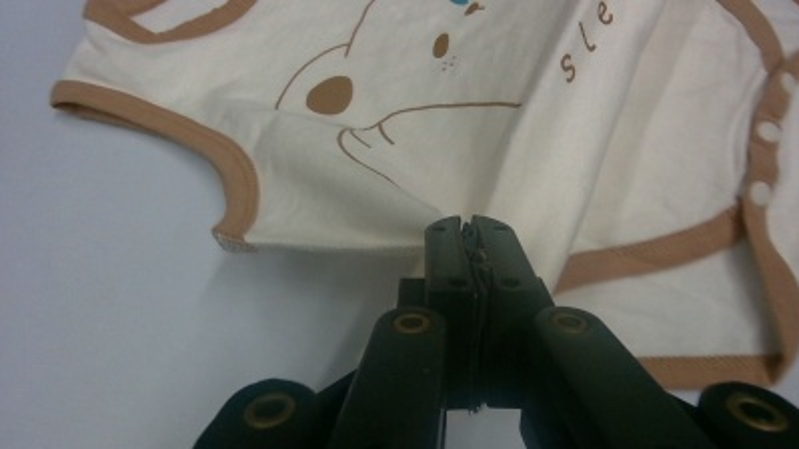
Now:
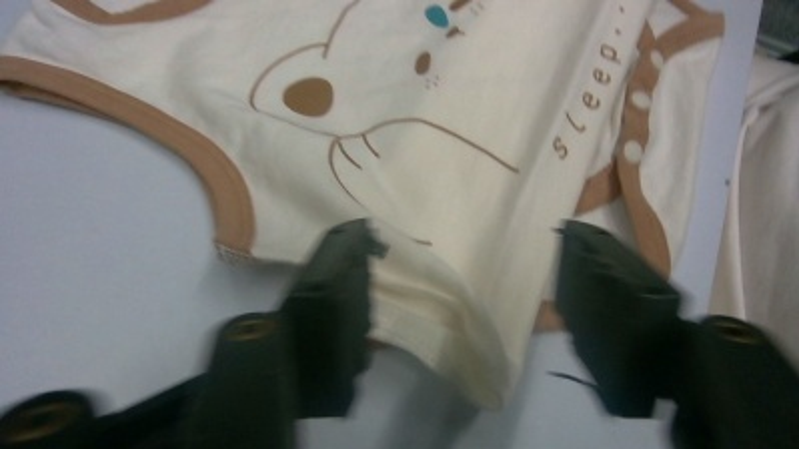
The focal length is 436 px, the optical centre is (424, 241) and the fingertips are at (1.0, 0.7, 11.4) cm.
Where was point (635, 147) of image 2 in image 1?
[763, 188]
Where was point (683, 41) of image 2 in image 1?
out of view
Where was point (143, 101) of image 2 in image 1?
[179, 114]
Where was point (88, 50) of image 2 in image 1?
[134, 70]
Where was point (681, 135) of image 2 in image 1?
out of view
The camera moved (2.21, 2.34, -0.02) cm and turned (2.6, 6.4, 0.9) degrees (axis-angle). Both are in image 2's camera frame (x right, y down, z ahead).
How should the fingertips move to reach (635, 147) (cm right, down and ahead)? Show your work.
In image 1: (763, 188)
Lens distortion: small
With the camera's turn undone = (763, 188) rotated by (-2.6, -6.4, -0.9) degrees = (689, 207)
Shift in y = 207 - 147 = 60 px
Pixels from centre = 207 - 241 = -34 px
Depth = (focal length × move down - pixels from centre × move ahead) / shift = (436 × 2.34 - (-34) × (-0.02)) / 60 = (1020.24 - 0.68) / 60 = 1019.56 / 60 = 17.0 cm
Right of the camera = (x - centre x) × depth / focal length = (635 - 424) × 17.0 / 436 = 8.2 cm
Down from the camera = (y - centre y) × depth / focal length = (147 - 241) × 17.0 / 436 = -3.7 cm
From the fingertips = (right, down, depth) - fingertips = (8.2, -3.7, 17.0) - (1.0, 0.7, 11.4) = (7.2, -4.4, 5.6) cm
Between the fingers? no
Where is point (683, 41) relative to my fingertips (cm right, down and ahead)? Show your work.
In image 1: out of view, so can't triangulate
Depth ≈ 20.2 cm
Right of the camera ≈ 12.1 cm
Down from the camera ≈ -9.4 cm
From the fingertips = (right, down, depth) - fingertips = (12.1, -9.4, 20.2) - (1.0, 0.7, 11.4) = (11.1, -10.1, 8.8) cm
Between the fingers? no
